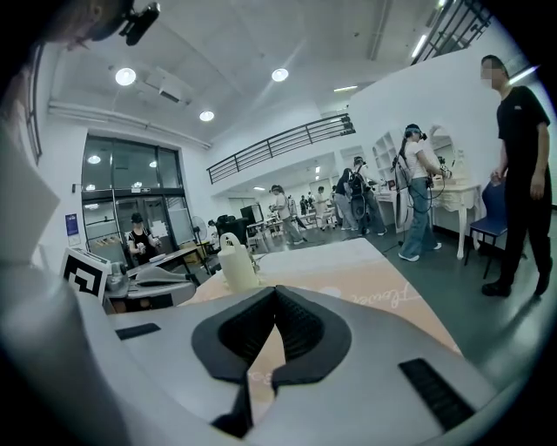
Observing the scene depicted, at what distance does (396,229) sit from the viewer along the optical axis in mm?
1981

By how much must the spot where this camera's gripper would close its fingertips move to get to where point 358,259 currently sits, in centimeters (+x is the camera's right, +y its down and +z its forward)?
(28.8, 7.5, 29.2)

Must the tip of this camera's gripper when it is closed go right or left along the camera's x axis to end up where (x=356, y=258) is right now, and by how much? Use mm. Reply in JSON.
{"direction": "right", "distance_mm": 286}

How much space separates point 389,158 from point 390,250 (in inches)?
74.74

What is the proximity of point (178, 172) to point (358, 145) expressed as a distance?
6.705 m

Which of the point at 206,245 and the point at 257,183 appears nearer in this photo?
the point at 206,245

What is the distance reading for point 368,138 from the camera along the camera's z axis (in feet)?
8.947

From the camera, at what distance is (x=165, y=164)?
3926 millimetres

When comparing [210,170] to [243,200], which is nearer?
[210,170]

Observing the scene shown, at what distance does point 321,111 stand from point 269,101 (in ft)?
8.545

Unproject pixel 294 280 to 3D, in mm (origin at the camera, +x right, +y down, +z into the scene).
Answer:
(59, 187, 393)

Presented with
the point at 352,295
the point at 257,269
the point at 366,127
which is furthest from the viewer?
the point at 366,127

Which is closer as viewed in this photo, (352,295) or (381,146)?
(352,295)

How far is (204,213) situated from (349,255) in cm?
567.5

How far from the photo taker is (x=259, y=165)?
4744 mm

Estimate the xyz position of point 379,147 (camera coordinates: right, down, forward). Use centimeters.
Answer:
(225.6, -160.8, 219.1)

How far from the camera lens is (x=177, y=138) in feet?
13.442

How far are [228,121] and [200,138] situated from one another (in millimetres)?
1567

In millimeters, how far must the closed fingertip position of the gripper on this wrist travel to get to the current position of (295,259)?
474

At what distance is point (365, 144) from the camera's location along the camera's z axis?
2982mm

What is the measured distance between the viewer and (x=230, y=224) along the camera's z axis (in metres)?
1.406

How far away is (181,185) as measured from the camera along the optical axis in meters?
4.508

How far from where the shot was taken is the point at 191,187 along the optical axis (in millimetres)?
4627

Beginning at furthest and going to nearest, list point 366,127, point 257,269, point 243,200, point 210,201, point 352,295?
point 243,200 > point 210,201 > point 366,127 > point 257,269 > point 352,295

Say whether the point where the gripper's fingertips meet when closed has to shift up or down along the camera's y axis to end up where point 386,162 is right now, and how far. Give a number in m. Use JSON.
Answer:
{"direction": "up", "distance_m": 1.315}

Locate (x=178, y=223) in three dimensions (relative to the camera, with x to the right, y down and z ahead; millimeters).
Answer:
(-3551, 62, 4187)

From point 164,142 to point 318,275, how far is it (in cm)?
613.2
